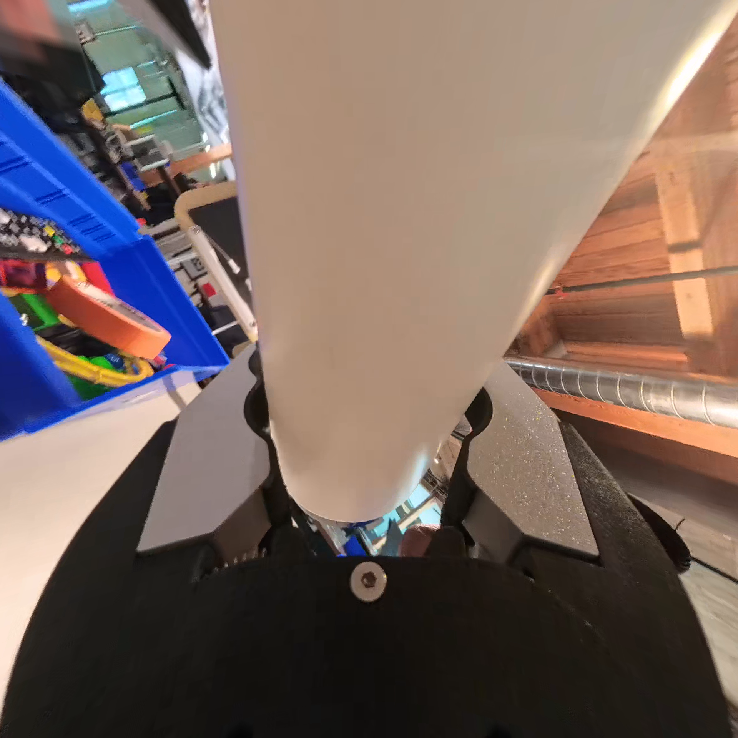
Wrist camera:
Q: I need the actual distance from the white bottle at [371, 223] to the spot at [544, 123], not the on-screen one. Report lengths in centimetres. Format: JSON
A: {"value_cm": 2.7}
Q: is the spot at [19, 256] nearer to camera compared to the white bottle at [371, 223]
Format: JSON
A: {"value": false}
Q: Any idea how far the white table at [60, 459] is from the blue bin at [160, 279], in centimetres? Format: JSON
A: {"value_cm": 29.0}
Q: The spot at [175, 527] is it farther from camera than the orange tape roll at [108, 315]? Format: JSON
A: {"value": false}
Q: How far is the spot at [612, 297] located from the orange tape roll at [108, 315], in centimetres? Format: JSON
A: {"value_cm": 303.4}
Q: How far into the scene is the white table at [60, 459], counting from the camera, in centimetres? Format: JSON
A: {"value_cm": 21.3}
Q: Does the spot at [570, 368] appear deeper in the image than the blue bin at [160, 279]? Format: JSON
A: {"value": true}
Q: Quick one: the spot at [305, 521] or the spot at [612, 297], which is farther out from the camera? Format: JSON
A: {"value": "spot at [612, 297]"}
